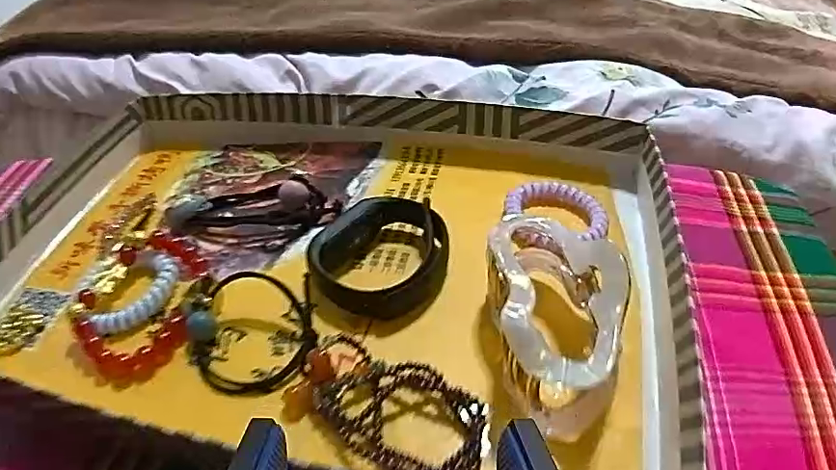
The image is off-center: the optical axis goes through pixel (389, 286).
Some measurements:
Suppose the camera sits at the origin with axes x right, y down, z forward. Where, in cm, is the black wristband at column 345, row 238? (-1.8, -2.2, 26.0)
